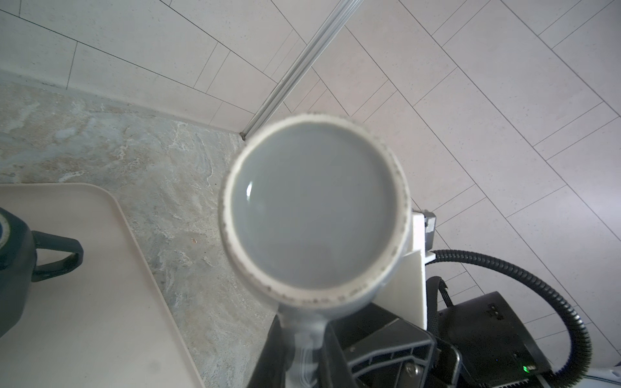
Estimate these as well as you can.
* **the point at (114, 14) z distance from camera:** 35cm
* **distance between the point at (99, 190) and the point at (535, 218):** 83cm
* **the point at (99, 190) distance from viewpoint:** 31cm
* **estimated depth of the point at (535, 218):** 49cm
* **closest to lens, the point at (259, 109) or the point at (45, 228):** the point at (45, 228)
